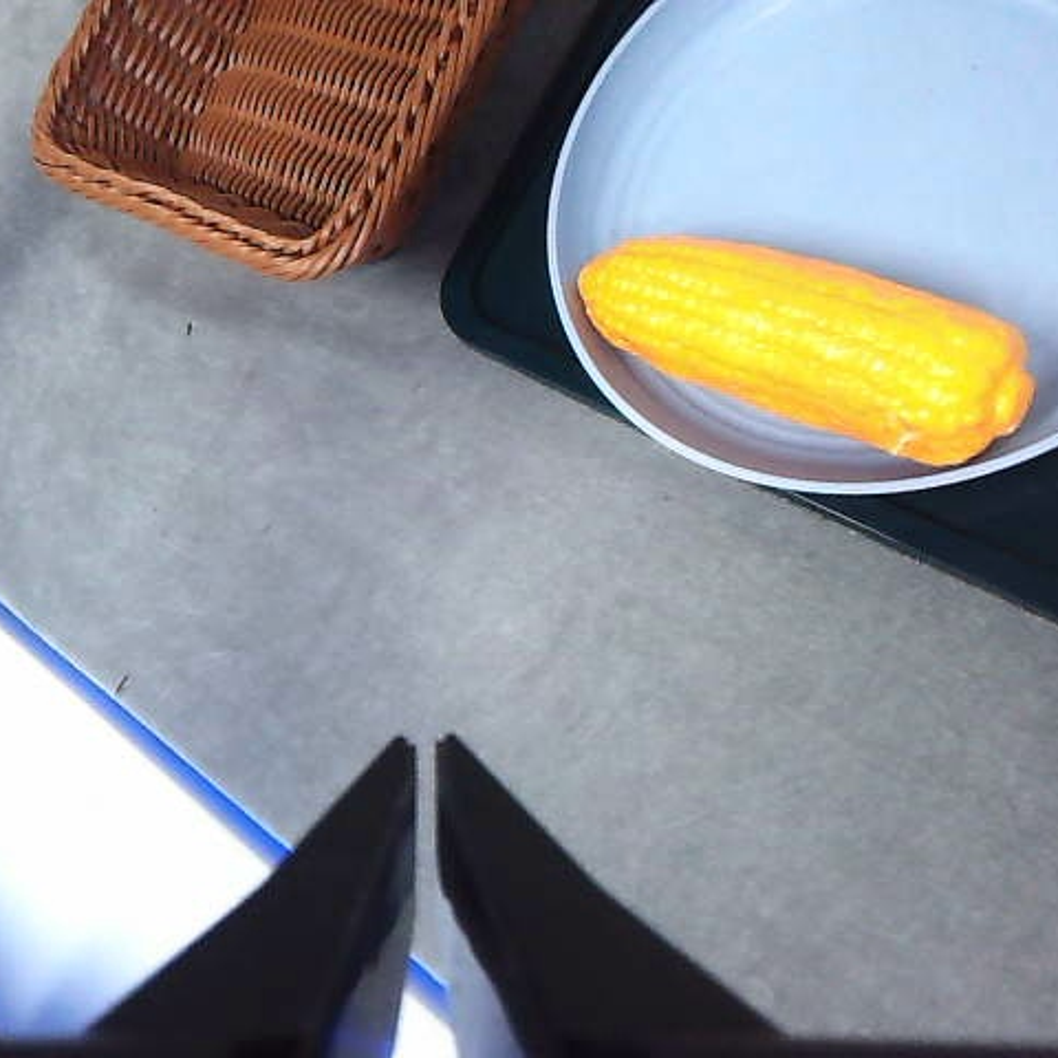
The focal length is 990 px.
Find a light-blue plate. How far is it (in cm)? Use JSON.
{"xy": [759, 133], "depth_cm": 34.0}
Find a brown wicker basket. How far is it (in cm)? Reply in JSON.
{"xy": [258, 111], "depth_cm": 43.2}
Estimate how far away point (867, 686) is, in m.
0.29
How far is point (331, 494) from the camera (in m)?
0.39
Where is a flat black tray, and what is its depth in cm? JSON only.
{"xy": [503, 289], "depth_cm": 37.2}
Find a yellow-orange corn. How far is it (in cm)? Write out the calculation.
Location: (805, 344)
Edge pixels: (584, 266), (1026, 411)
Span in pixels = √((1026 - 584)² + (411 - 266)²) = 465 px
True span ≈ 13.5 cm
Depth = focal length × true span / span in pixels = 990 × 13.5 / 465 = 28.7 cm
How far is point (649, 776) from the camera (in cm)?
31.3
